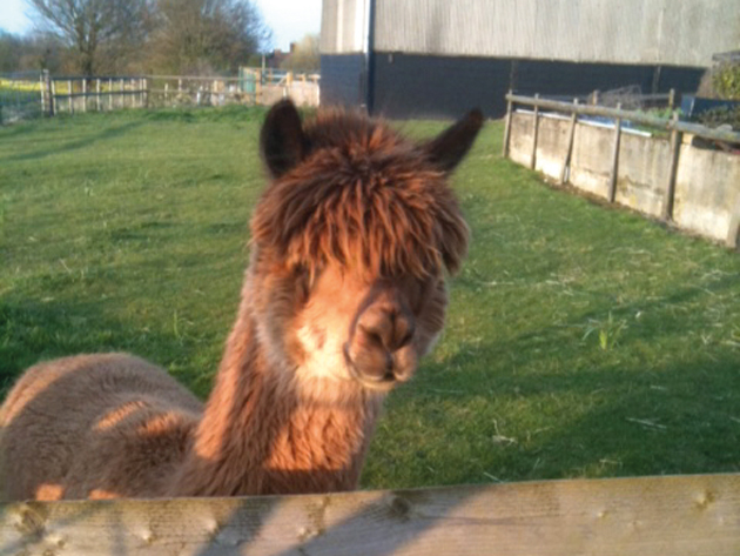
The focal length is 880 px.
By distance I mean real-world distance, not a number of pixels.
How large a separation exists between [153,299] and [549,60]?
33241mm

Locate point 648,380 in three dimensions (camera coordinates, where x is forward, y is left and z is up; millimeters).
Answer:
(7238, -2305, -844)

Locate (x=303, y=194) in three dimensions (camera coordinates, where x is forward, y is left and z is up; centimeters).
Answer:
(287, 22, 27)

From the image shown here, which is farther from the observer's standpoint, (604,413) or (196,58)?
(196,58)

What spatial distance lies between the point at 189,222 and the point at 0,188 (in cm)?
575

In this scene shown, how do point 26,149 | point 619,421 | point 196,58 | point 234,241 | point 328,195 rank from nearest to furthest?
point 328,195 < point 619,421 < point 234,241 < point 26,149 < point 196,58

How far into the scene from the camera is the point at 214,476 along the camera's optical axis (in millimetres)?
2957

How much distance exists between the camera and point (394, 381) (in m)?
2.70

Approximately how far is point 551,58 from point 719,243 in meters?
28.3

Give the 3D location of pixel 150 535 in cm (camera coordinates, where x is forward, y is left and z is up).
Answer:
(239, 60, -70)

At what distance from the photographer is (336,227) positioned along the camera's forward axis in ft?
9.21

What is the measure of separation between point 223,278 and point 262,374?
22.9 feet

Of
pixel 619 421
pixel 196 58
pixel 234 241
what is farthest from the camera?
pixel 196 58

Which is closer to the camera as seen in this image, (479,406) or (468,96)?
(479,406)

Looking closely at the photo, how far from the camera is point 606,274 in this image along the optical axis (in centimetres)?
1066

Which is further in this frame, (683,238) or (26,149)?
(26,149)

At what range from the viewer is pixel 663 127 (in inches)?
578

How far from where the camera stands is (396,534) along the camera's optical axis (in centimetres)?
248

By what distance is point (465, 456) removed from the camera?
5820 millimetres

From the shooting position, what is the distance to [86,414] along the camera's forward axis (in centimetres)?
429

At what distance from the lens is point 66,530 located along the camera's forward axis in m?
2.34

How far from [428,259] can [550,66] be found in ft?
126

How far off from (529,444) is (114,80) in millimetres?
45108
